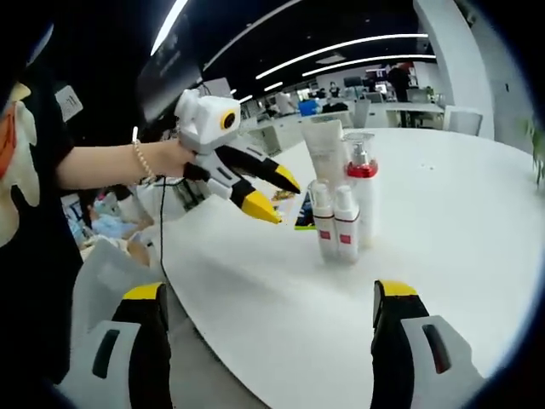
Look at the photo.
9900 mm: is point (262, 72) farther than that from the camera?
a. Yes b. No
b
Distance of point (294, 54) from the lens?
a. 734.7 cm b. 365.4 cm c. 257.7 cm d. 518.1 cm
b
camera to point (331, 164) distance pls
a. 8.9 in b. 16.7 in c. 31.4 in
a
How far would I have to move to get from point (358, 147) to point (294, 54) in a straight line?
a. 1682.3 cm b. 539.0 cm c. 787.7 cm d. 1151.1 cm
b
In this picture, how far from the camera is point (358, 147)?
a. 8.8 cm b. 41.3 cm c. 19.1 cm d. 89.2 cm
c
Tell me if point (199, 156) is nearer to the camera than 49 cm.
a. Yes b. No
a
